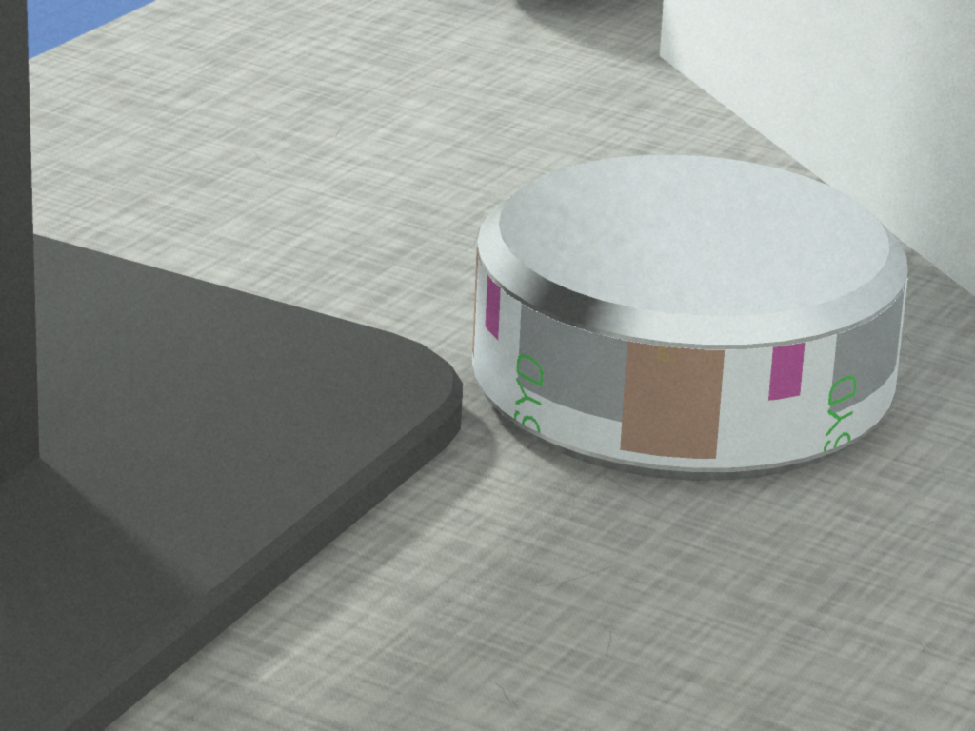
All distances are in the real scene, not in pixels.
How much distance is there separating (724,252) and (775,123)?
0.146 m

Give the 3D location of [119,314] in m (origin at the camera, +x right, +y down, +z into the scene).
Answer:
(-0.074, -0.010, 0.640)

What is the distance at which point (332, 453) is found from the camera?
1.938 feet

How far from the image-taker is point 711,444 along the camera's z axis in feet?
1.968

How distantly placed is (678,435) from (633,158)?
82mm

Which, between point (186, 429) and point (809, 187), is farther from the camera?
point (809, 187)

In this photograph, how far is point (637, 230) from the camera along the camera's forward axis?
0.625 metres

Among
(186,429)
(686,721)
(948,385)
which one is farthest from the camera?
(948,385)

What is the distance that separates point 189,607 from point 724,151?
25.7cm

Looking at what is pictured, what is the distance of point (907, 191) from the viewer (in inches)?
27.81

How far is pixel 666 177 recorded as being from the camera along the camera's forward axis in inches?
25.59

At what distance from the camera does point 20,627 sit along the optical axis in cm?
53.2

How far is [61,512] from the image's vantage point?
56.7 centimetres

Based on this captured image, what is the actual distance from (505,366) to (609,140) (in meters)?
0.154

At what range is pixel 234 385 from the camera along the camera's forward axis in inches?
24.16

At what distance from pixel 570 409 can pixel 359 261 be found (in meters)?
0.101

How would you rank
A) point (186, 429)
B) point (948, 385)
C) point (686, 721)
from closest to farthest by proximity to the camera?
point (686, 721)
point (186, 429)
point (948, 385)

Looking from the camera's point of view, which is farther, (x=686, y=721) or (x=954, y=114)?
(x=954, y=114)

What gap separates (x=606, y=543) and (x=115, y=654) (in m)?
0.103

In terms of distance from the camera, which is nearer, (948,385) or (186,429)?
(186,429)

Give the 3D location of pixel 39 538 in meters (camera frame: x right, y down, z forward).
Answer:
(-0.079, 0.030, 0.559)

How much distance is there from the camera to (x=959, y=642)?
558 millimetres

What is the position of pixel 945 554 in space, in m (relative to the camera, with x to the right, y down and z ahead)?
(0.084, 0.035, 0.586)
